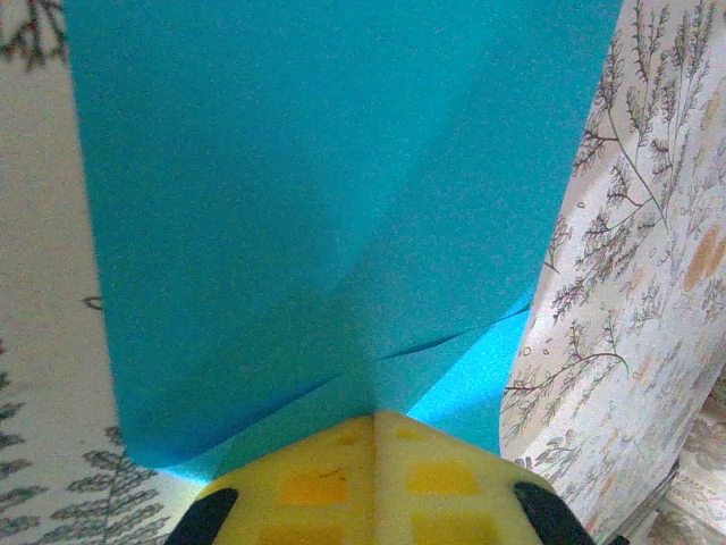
Input: Give me the direct distance from point (473, 34) to the paper at (340, 204). Give it in mm.
Output: 37 mm
Input: Could you tell me how far apart point (452, 100) and point (504, 65) really are in mm?
Output: 15 mm
Input: Say the depth of the paper at (340, 204). Give it in mm.
Output: 67 mm
Input: Tell me the distance between point (525, 481) and point (702, 141). Give it in mm.
Output: 173 mm
Input: Which is further off, point (504, 65) or point (622, 403)?
Output: point (622, 403)
Input: distance point (390, 354) and point (622, 403)
Give it in mm.
Output: 212 mm
Input: Between point (525, 481) and point (702, 141), which is further from where the shot was taken?
Output: point (702, 141)
